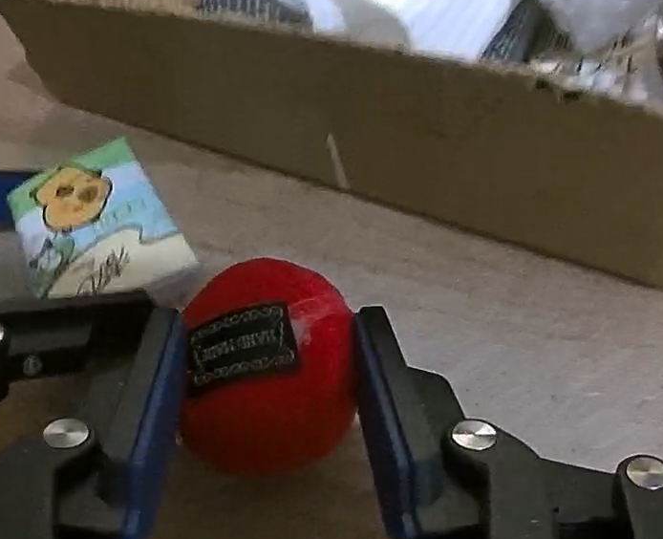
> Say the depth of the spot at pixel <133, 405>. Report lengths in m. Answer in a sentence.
The spot at pixel <133, 405> sits about 0.09 m away.
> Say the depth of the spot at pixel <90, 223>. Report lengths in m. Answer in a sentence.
The spot at pixel <90, 223> sits about 0.16 m away.
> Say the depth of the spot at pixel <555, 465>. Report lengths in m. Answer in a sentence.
The spot at pixel <555, 465> sits about 0.08 m away.
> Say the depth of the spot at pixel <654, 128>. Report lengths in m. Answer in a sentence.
The spot at pixel <654, 128> sits about 0.11 m away.
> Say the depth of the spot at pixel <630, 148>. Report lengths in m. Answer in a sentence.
The spot at pixel <630, 148> sits about 0.12 m away.
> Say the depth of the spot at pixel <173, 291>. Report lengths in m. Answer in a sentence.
The spot at pixel <173, 291> sits about 0.15 m away.
